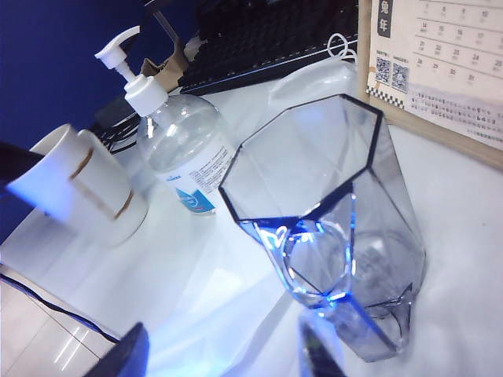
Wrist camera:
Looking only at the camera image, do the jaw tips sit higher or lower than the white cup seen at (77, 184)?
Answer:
lower
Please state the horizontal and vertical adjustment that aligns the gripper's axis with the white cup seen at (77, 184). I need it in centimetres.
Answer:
left by 17.0 cm, down by 9.8 cm
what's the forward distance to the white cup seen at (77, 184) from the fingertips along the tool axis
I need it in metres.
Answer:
0.234 m
